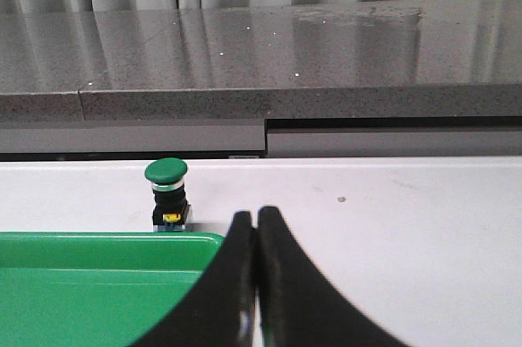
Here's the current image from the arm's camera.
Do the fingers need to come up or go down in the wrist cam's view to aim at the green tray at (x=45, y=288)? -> down
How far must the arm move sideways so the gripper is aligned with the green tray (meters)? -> left 0.178 m
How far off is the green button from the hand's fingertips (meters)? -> 0.290 m
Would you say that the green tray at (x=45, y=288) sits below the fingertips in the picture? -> yes
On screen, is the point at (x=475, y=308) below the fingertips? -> yes
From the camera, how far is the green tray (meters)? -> 0.373 m
